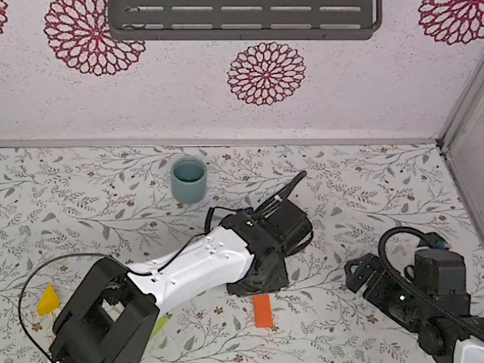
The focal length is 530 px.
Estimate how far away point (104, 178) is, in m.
1.177
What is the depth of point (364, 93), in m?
1.194
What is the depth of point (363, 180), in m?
1.177
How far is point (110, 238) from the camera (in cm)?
106.7
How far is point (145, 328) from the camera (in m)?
0.548
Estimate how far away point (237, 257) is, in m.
0.660
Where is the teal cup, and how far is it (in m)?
(188, 177), 1.111 m
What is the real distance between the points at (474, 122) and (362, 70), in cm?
29.9
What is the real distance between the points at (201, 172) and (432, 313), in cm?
53.8
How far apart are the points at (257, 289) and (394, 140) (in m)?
0.656
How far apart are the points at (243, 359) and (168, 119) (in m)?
0.586
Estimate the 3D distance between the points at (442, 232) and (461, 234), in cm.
3.8
